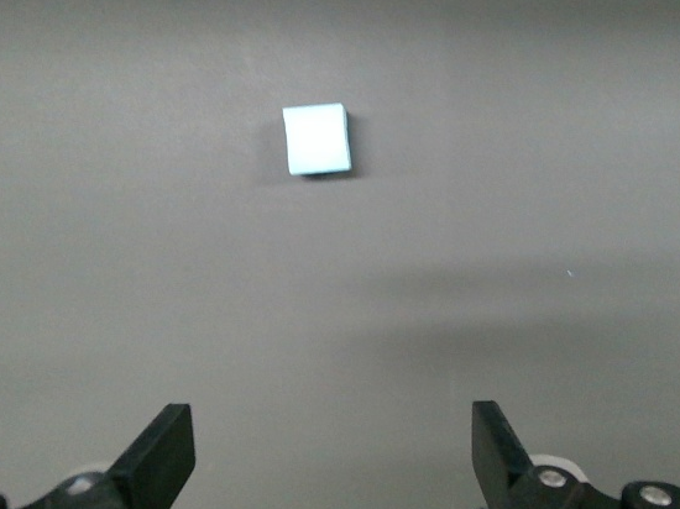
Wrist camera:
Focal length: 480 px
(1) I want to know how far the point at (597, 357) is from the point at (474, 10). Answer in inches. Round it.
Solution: 16 inches
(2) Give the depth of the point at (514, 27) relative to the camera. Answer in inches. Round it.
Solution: 19 inches
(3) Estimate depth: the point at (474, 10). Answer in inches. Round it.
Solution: 19 inches
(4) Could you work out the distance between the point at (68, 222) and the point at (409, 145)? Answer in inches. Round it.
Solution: 15 inches
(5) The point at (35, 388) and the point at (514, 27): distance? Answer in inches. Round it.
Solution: 27 inches
